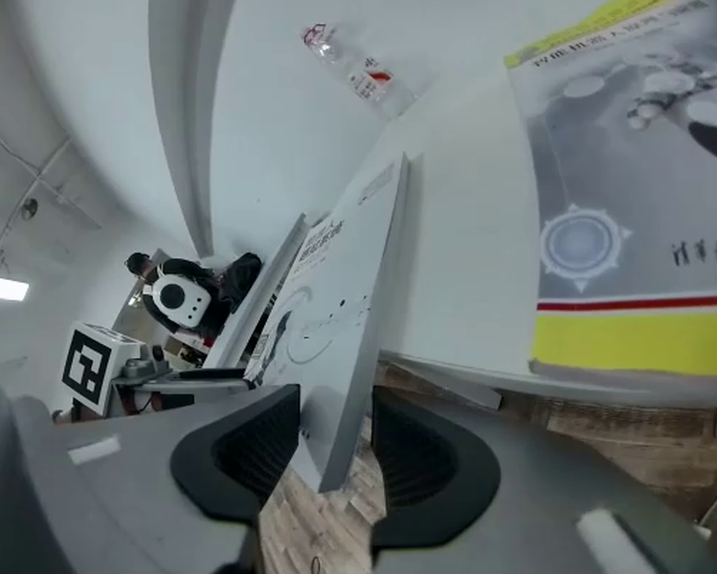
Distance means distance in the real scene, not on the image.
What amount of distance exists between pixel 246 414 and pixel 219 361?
2.508 feet

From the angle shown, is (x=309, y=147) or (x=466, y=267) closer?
(x=466, y=267)

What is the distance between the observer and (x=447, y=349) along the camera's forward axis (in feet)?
0.250

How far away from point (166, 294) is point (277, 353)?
63.03 inches

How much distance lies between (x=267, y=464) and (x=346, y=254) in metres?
0.128

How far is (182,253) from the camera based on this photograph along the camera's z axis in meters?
2.512

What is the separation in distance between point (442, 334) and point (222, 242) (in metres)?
2.457

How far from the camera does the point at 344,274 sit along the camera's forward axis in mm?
138

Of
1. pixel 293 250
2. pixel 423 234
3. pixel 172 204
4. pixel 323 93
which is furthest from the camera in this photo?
pixel 172 204

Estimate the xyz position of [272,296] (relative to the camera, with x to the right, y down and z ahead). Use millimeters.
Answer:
(-349, 38, 826)

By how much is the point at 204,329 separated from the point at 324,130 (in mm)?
1567

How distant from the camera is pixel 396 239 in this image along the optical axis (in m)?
0.130

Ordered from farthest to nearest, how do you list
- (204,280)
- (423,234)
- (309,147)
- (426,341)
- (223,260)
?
(223,260) → (204,280) → (309,147) → (423,234) → (426,341)

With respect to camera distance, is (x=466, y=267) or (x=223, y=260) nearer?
(x=466, y=267)

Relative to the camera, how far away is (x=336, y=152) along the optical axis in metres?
0.638

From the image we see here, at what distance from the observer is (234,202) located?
117.0 centimetres

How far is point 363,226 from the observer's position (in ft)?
0.500

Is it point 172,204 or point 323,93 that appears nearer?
point 323,93

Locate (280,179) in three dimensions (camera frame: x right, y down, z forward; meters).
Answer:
(-0.337, -0.478, 0.849)

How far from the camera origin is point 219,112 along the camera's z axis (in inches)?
23.12

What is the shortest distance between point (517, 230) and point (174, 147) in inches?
50.34

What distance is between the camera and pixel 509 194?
9.9cm

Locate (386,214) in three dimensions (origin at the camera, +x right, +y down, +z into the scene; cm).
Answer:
(1.9, -4.8, 14.0)
